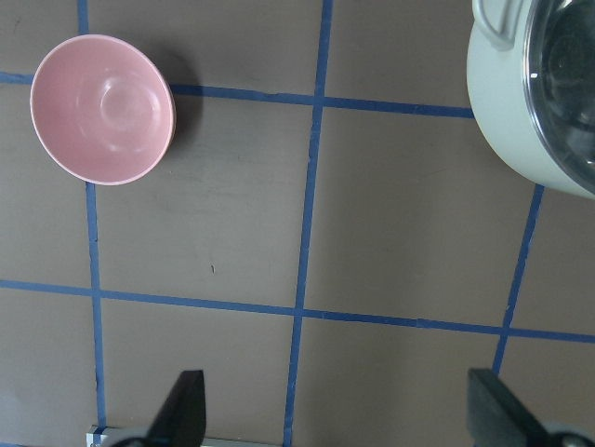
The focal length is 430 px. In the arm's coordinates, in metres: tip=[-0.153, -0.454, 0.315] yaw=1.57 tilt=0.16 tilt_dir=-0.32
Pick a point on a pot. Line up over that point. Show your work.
Pot: pixel (532, 47)
Spot straight below the gripper: (326, 203)
Gap right in the picture: about 0.143 m
Gap up in the picture: about 0.140 m
Picture right, in the arm's axes = (cos(yaw), sin(yaw)) = (cos(1.57), sin(1.57)) = (0.001, 1.000)
Picture up, in the arm's axes = (-sin(yaw), cos(yaw)) = (-1.000, 0.001)
Move = gap right * picture right + gap up * picture up = 0.143 * (0.001, 1.000) + 0.140 * (-1.000, 0.001) = (-0.140, 0.143) m
Target = tip + move = (-0.153, -0.454) + (-0.140, 0.143) = (-0.293, -0.311) m
Length of the move = sqrt((-0.140)^2 + 0.143^2) = 0.200 m
Lined up before the move (within 0.02 m)? 0.200 >= 0.02, so no
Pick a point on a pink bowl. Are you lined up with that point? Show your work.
Pink bowl: pixel (104, 112)
Spot straight below the gripper: (326, 203)
Gap right in the picture: about -0.225 m
Gap up in the picture: about 0.098 m
Picture right, in the arm's axes = (cos(yaw), sin(yaw)) = (cos(1.57), sin(1.57)) = (0.001, 1.000)
Picture up, in the arm's axes = (-sin(yaw), cos(yaw)) = (-1.000, 0.001)
Move = gap right * picture right + gap up * picture up = -0.225 * (0.001, 1.000) + 0.098 * (-1.000, 0.001) = (-0.098, -0.225) m
Target = tip + move = (-0.153, -0.454) + (-0.098, -0.225) = (-0.251, -0.679) m
Length of the move = sqrt((-0.098)^2 + (-0.225)^2) = 0.245 m
Lined up (within 0.02 m)? 0.245 >= 0.02, so no
